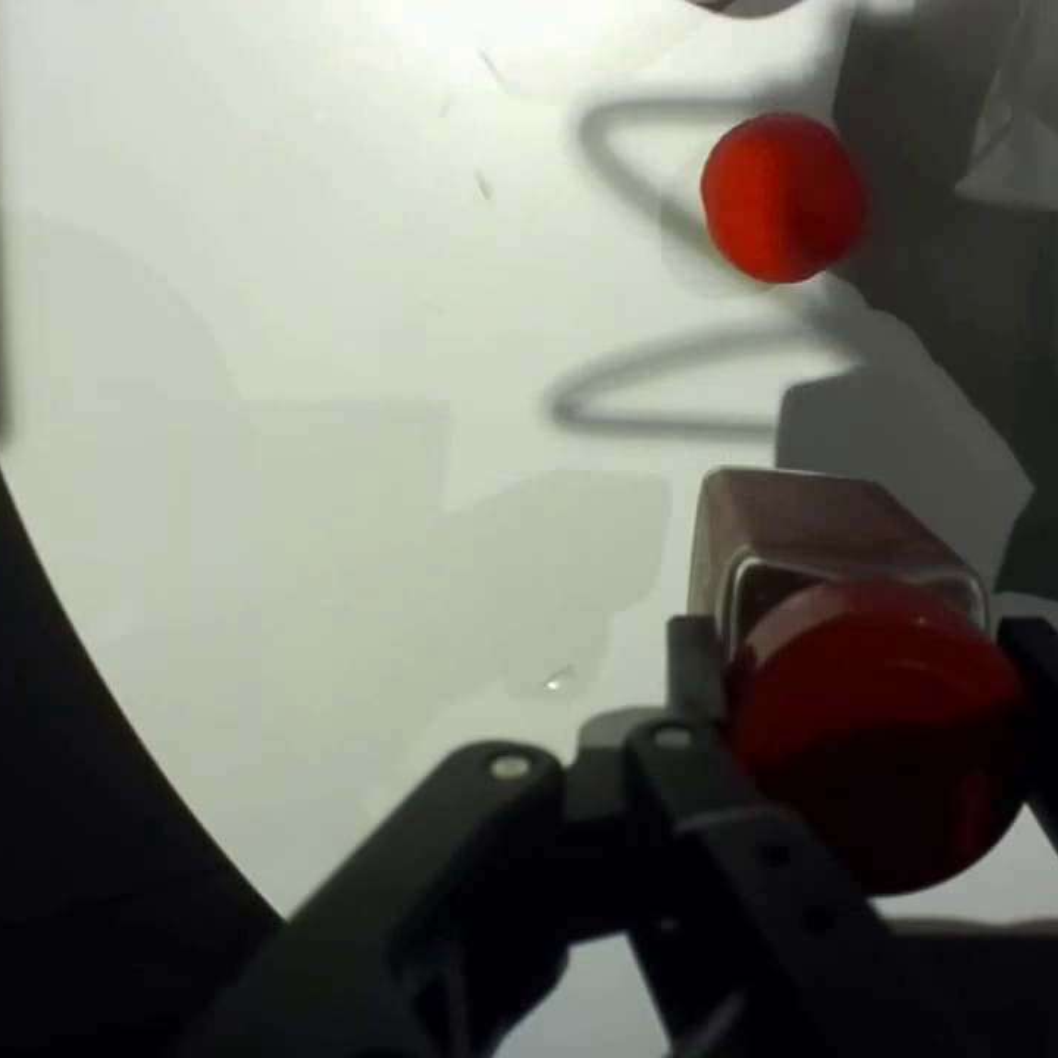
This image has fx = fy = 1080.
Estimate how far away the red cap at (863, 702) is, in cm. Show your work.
Physical size ≈ 4.3 cm
Opposite edges: (769, 613), (1001, 833)
Size in the image = √((1001 − 769)² + (833 − 613)²) = 320 px
Depth = focal length × physical size / size in the image = 1080 × 4.3 / 320 = 14.5 cm
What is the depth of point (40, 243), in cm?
34.8
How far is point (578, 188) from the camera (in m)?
0.327
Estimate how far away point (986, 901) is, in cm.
44.8
